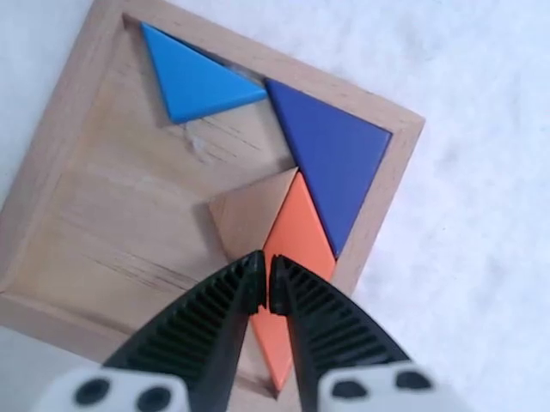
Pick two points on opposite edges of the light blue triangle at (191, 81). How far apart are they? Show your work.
Physical size ≈ 2.5 cm
Endpoints: (171, 119), (205, 56)
Size in pixels = sqrt((205 - 171)^2 + (119 - 56)^2) = 72 px
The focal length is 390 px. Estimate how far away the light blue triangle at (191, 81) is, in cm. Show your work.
Depth = focal length * physical size / size in pixels = 390 * 2.5 / 72 = 13.5 cm
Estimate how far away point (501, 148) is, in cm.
15.0
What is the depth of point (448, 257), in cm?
14.9
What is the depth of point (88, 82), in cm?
13.7
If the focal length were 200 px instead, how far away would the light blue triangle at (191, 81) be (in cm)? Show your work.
Depth = focal length * physical size / size in pixels = 200 * 2.5 / 72 = 6.9 cm
